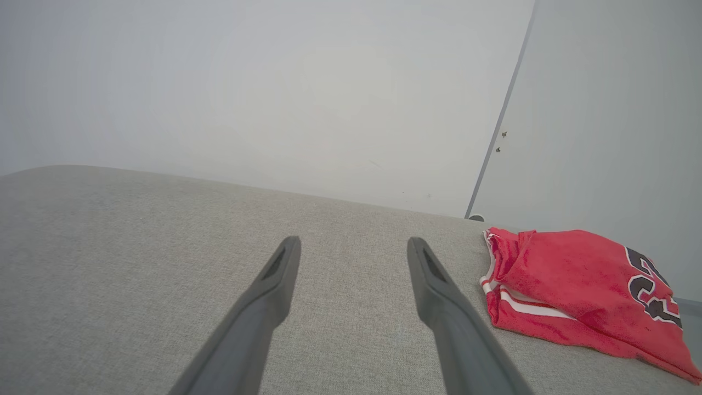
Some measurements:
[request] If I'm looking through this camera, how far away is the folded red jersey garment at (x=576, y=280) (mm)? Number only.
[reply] 273
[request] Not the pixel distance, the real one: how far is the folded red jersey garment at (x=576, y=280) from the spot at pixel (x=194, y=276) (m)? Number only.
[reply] 0.391
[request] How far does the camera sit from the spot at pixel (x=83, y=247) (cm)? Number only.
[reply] 29.5
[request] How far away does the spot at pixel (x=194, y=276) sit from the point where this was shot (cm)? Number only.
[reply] 26.8
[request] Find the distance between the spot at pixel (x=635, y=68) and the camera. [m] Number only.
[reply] 0.533
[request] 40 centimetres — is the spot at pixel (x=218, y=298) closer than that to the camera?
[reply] Yes.
